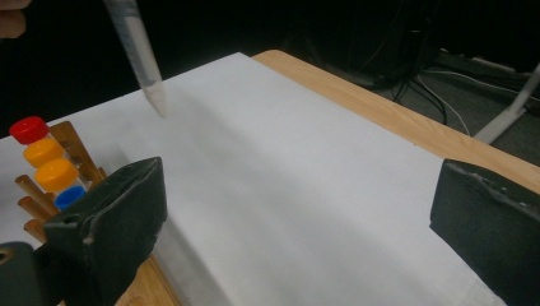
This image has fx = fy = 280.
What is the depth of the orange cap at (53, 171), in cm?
18.7
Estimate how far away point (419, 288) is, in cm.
23.1
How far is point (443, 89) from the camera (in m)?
1.608
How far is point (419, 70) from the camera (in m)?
1.621
